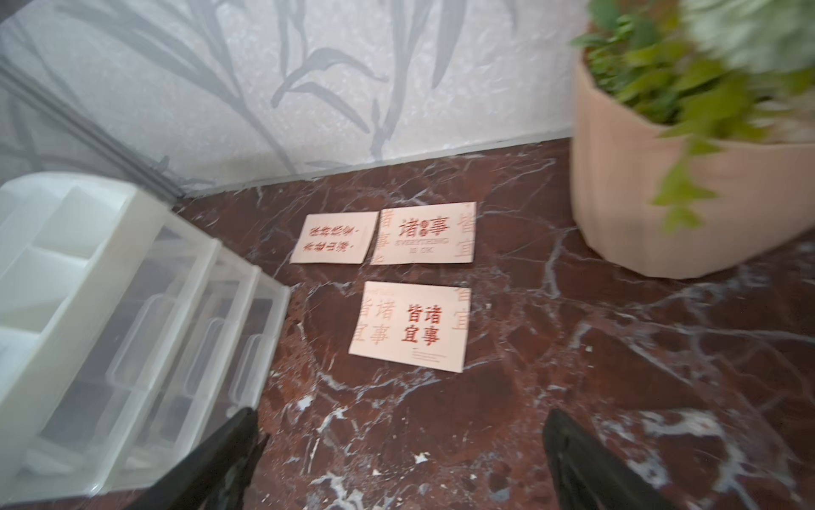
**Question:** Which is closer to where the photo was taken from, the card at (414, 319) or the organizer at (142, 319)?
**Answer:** The organizer.

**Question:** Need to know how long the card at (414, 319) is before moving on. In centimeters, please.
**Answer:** ~14.3 centimeters.

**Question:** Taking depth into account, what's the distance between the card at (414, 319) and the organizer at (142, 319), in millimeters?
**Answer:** ~277 millimeters.

